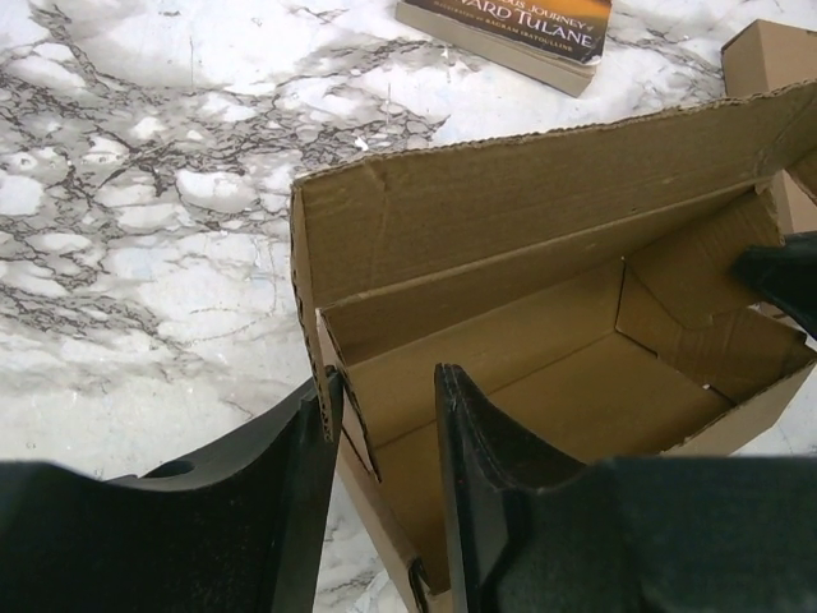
**Someone directly behind the camera, looking where it looks, wants to face the book seen at <549, 41>. Should they turn left or right?**
right

**In a list sorted by increasing x-coordinate, would an object exactly at the image centre come before or after the book seen at <549, 41>?**
before

